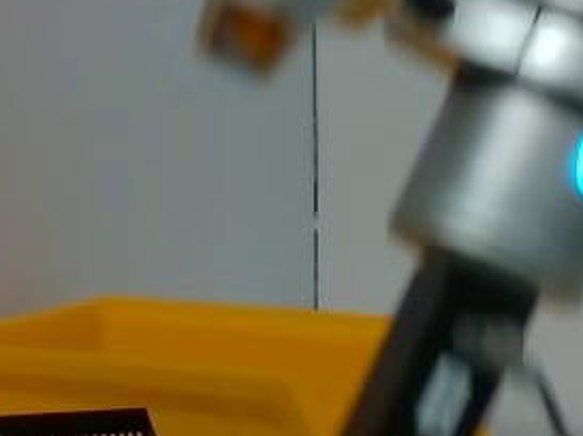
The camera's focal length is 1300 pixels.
<question>Depth estimate for point (539, 325), please. [cm] Number only.</question>
<answer>86.9</answer>
<question>The yellow bin @ (221, 424) and point (139, 165): which one is nearer to the camera?</question>
<answer>yellow bin @ (221, 424)</answer>
<question>Tell me how far it is between point (539, 325) and the yellow bin @ (221, 424). [cm] Number only.</question>
<answer>42.5</answer>
<question>Let me know whether point (22, 390) is farther from the camera than 80 centimetres. (Y/N)</question>
<answer>N.</answer>
<question>Give the depth of point (120, 405) relative to the camera. [cm] Number only.</question>
<answer>51.0</answer>
